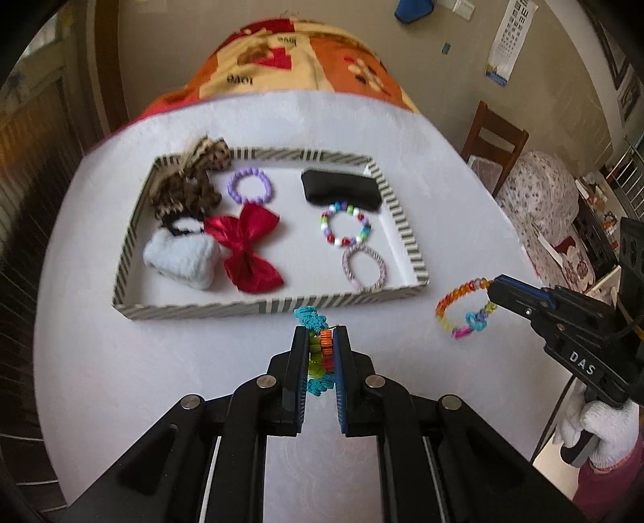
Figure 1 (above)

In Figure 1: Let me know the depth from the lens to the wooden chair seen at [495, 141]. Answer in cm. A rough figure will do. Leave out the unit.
83
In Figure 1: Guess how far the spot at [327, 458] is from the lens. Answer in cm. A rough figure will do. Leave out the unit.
18
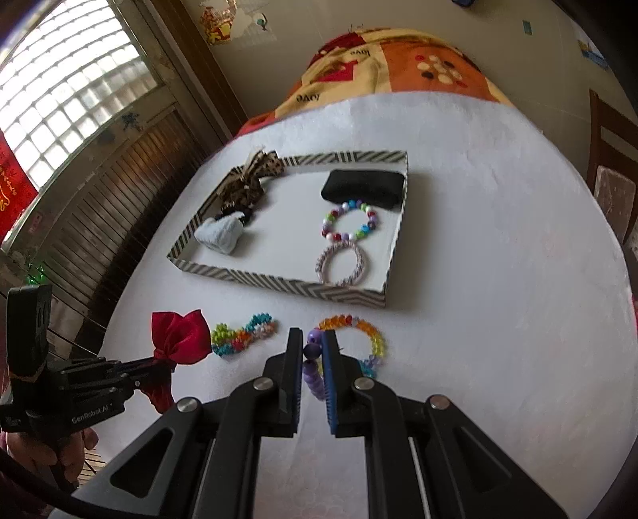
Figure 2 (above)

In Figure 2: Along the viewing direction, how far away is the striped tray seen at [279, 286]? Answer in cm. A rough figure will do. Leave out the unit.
26
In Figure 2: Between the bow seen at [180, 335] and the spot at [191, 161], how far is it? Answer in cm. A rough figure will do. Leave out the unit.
68
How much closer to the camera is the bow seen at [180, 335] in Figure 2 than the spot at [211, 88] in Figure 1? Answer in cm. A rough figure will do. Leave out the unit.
13
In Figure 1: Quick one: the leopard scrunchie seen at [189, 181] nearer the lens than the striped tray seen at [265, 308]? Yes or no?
No.
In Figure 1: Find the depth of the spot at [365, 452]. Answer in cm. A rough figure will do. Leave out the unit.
19
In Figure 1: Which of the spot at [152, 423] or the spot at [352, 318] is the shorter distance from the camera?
spot at [152, 423]
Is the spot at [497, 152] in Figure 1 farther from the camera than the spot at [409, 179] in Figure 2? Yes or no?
Yes.
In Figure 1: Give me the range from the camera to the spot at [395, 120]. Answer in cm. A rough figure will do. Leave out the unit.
44
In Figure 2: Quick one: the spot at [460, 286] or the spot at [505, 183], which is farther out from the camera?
spot at [505, 183]
